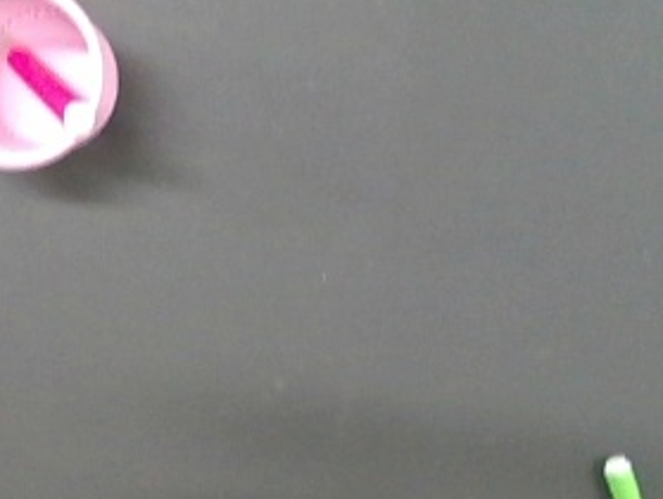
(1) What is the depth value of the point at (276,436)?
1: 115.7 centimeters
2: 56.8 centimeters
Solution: 2: 56.8 centimeters
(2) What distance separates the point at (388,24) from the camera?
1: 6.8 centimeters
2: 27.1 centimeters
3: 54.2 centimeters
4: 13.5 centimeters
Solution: 3: 54.2 centimeters
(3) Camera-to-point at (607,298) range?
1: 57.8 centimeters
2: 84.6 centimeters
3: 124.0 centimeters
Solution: 1: 57.8 centimeters
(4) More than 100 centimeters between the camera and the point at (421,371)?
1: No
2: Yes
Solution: 1: No
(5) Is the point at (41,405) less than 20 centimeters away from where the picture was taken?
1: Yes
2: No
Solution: 2: No
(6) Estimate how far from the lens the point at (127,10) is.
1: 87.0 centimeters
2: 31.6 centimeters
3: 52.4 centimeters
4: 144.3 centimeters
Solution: 3: 52.4 centimeters
